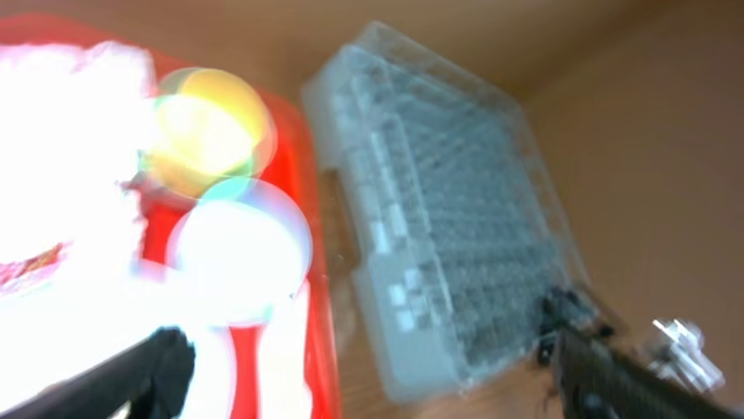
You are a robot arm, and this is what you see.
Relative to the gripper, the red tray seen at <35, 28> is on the left.
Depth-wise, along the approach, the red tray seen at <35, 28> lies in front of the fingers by 283 mm.
